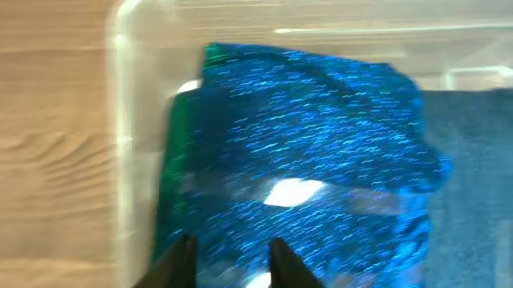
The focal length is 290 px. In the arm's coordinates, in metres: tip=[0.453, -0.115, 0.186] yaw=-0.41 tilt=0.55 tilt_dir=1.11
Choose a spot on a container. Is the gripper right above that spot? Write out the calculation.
Container: at (164, 19)
Where the gripper would land: (223, 200)
Gap right in the picture ≈ -0.066 m
Gap up in the picture ≈ 0.186 m
Picture right, in the arm's axes = (cos(yaw), sin(yaw)) = (cos(-0.41), sin(-0.41)) = (0.917, -0.399)
Picture up, in the arm's axes = (-sin(yaw), cos(yaw)) = (0.399, 0.917)
Move = gap right * picture right + gap up * picture up = -0.066 * (0.917, -0.399) + 0.186 * (0.399, 0.917) = (0.014, 0.197) m
Target = tip + move = (0.453, -0.115) + (0.014, 0.197) = (0.467, 0.082) m
Distance to move = sqrt(0.014^2 + 0.197^2) = 0.197 m
Lined up (within 0.02 m)? 0.197 >= 0.02, so no
